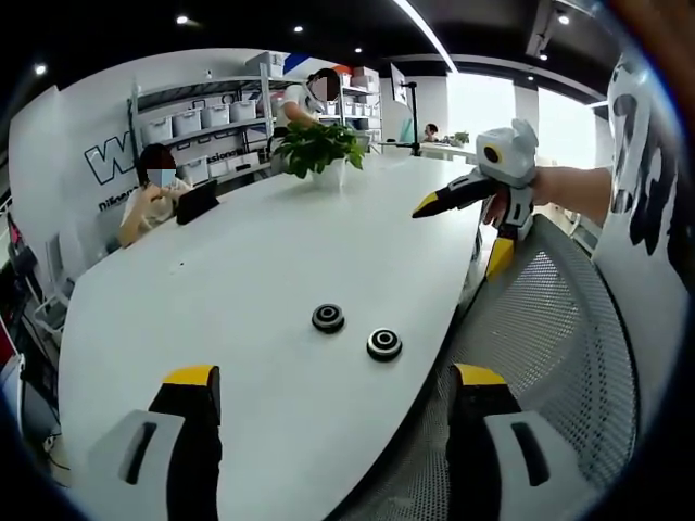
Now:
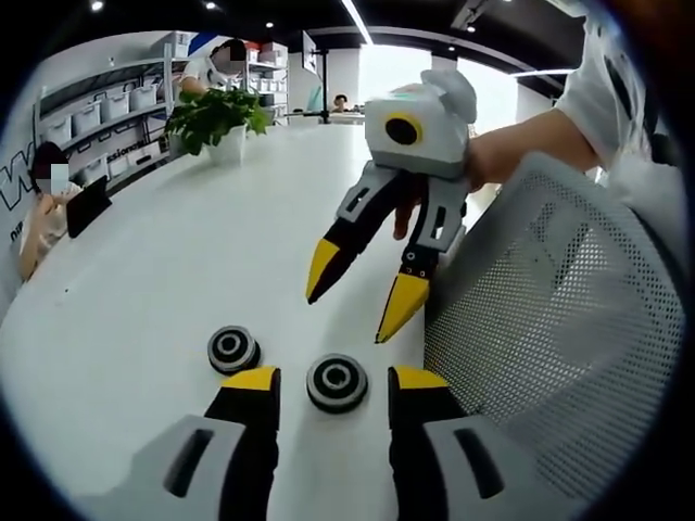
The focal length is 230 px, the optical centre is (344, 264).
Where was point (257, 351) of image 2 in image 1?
[342, 319]
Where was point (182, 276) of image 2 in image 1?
[296, 271]
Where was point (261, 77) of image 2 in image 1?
[355, 101]
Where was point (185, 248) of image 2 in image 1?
[297, 253]
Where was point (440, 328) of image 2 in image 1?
[462, 332]
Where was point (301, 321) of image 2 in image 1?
[373, 310]
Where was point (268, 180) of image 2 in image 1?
[363, 211]
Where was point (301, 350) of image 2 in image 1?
[369, 325]
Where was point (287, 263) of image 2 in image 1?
[371, 275]
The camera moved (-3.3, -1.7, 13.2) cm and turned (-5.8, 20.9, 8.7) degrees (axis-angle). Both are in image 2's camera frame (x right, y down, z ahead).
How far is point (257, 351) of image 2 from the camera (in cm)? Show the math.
In image 1: (342, 319)
Lens distortion: too large to triangulate
Estimated depth ≈ 16.9 cm
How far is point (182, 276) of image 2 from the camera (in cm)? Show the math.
In image 1: (296, 271)
Lens distortion: too large to triangulate
Estimated depth ≈ 24.1 cm
